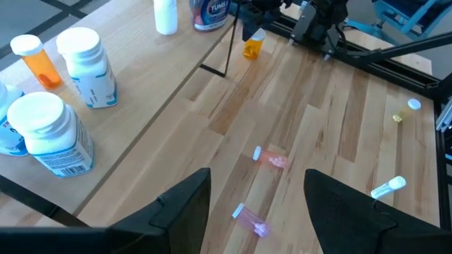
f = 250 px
> Shove the white-capped bottle near (10, 143) away from the small white bottle near (81, 49): does it go left or right in this picture?
left
> To decrease the gap between the white-capped bottle near (10, 143) and the small white bottle near (81, 49) by moving only the white-capped bottle near (10, 143), do I sweep it right or left in the image?
right
> Turn the image upside down: which of the white-capped bottle near (10, 143) or the small white bottle near (81, 49) would now appear lower?
the small white bottle
